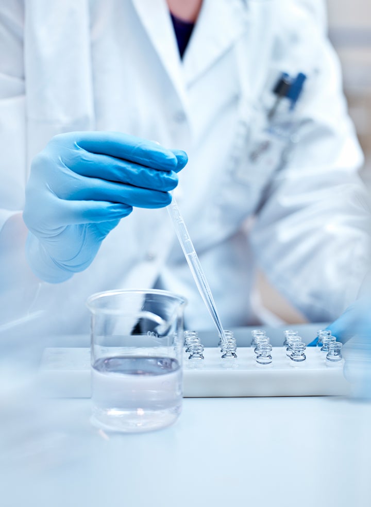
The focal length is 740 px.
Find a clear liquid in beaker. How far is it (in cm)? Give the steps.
Pixel: (136, 393)
Opposite edges: (91, 396), (181, 389)
Apparent size = sqrt((181 - 91)**2 + (396 - 389)**2) = 90 px
Physical size ~ 6.1 cm
Depth = focal length * physical size / apparent size = 740 * 6.1 / 90 = 50.2 cm
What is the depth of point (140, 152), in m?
0.572
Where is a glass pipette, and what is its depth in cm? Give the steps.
Pixel: (195, 264)
Opposite edges: (173, 195), (224, 342)
Apparent size = sqrt((224 - 173)**2 + (342 - 195)**2) = 156 px
Physical size ~ 12.5 cm
Depth = focal length * physical size / apparent size = 740 * 12.5 / 156 = 59.3 cm
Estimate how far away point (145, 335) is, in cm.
52.5
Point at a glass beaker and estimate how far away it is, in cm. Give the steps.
Pixel: (136, 359)
Opposite edges: (135, 431), (138, 290)
Apparent size = sqrt((138 - 135)**2 + (431 - 290)**2) = 141 px
Physical size ~ 9.8 cm
Depth = focal length * physical size / apparent size = 740 * 9.8 / 141 = 51.4 cm
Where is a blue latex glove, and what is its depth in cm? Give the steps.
Pixel: (89, 195)
Opposite edges: (26, 249), (153, 141)
Apparent size = sqrt((153 - 26)**2 + (249 - 141)**2) = 167 px
Physical size ~ 13.2 cm
Depth = focal length * physical size / apparent size = 740 * 13.2 / 167 = 58.5 cm
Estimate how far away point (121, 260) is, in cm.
79.2
